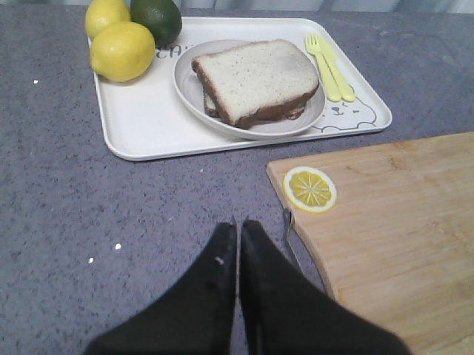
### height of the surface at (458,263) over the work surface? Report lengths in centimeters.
1.8 cm

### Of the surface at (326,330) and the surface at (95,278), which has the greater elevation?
the surface at (326,330)

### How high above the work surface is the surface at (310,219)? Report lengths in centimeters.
1.9 cm

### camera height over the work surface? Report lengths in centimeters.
30.8 cm

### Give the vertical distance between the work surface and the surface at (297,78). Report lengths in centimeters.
5.9 cm

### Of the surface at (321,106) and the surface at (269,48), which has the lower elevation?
the surface at (321,106)

